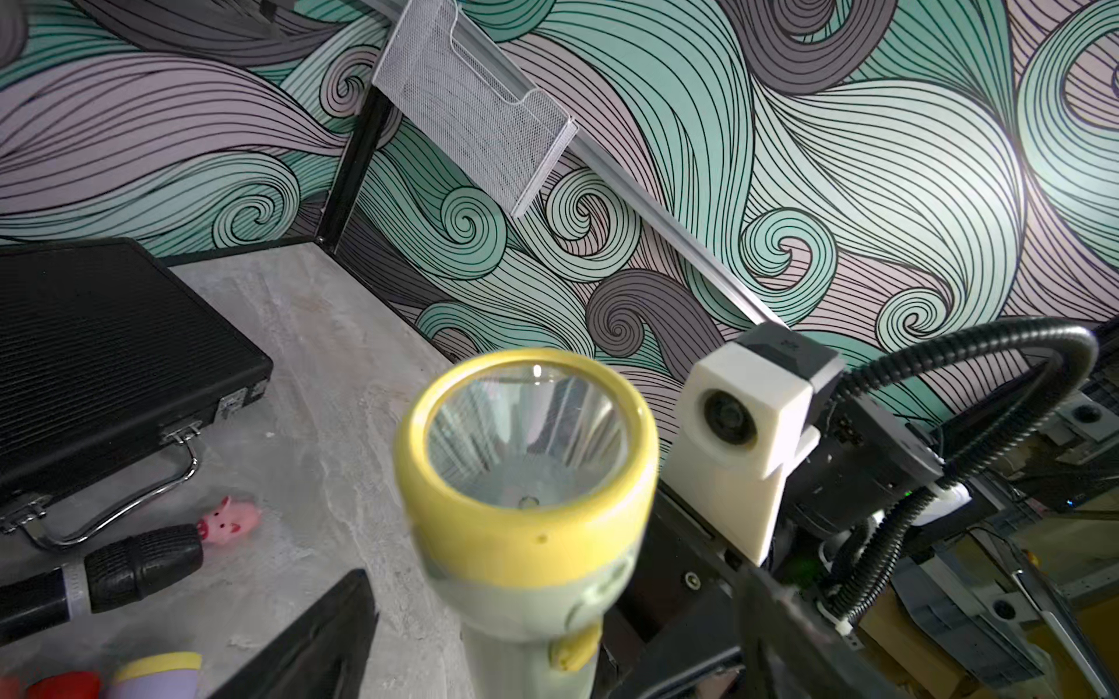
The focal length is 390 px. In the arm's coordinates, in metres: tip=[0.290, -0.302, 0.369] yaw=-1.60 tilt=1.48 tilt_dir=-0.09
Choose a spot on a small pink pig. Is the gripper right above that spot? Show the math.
Small pink pig: at (232, 521)
Going straight down, the gripper lands: below the picture
Error right in the picture ≈ -0.120 m
Error up in the picture ≈ 0.162 m
Picture right, in the arm's axes = (cos(yaw), sin(yaw)) = (cos(-1.60), sin(-1.60)) = (-0.029, -1.000)
Picture up, in the arm's axes = (-sin(yaw), cos(yaw)) = (1.000, -0.029)
Move = error right × picture right + error up × picture up = -0.120 × (-0.029, -1.000) + 0.162 × (1.000, -0.029) = (0.165, 0.115) m
Target = tip + move = (0.290, -0.302) + (0.165, 0.115) = (0.455, -0.187) m
Length of the move = √(0.165² + 0.115²) = 0.201 m
Lined up (within 0.02 m)? 0.201 ≥ 0.02, so no
